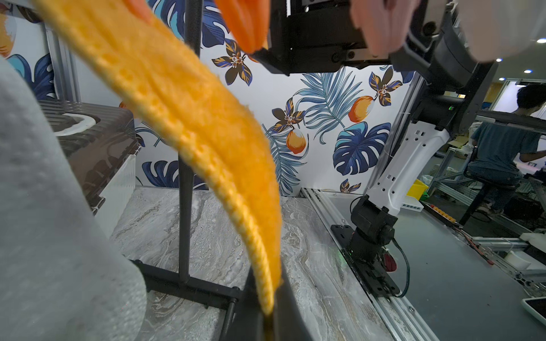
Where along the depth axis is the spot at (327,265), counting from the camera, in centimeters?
45.6 cm

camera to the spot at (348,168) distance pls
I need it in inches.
30.5 in

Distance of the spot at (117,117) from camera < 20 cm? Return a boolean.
false

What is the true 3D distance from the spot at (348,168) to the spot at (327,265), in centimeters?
42.0 cm

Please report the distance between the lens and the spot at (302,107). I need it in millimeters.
641 mm

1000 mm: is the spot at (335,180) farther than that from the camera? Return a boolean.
false

